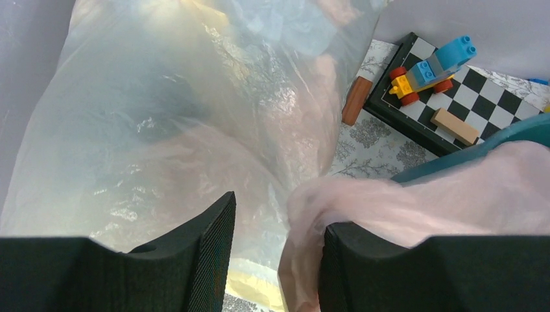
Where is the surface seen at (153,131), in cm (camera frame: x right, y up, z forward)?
(-9.1, 2.0, 20.6)

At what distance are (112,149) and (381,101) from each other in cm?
41.7

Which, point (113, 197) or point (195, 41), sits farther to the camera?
point (195, 41)

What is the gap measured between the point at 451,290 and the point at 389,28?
56.2 cm

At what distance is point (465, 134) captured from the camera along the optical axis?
458 mm

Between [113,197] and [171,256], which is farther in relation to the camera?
[113,197]

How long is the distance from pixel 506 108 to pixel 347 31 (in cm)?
36.8

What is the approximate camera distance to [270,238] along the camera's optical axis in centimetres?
28.6

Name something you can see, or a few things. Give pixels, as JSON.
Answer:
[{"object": "bag", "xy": [421, 208]}]

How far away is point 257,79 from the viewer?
0.809 ft

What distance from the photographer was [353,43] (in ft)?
1.082

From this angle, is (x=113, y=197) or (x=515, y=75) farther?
(x=515, y=75)

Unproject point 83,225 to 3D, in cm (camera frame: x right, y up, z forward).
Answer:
(-12.8, -4.4, 18.3)

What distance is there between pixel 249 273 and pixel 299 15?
0.869 ft

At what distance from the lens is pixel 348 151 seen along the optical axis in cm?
49.9

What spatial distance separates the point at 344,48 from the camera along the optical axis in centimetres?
31.1

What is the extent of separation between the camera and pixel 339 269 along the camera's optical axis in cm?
7.6

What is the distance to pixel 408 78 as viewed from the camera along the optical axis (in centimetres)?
44.9
